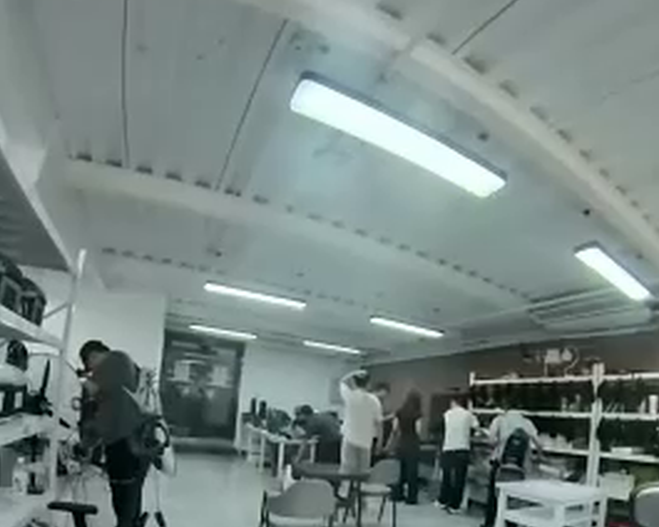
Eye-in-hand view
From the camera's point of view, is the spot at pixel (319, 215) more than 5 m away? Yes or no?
No.
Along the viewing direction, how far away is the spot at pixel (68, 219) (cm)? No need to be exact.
Approx. 321 cm.
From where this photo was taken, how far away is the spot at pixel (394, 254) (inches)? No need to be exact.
Approx. 147 in.
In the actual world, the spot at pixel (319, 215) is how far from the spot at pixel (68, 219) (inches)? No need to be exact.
Approx. 90 in.
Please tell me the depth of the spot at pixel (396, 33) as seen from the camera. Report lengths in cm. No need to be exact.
Approx. 158 cm.
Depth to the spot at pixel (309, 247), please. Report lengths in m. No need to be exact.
Approx. 3.95 m.
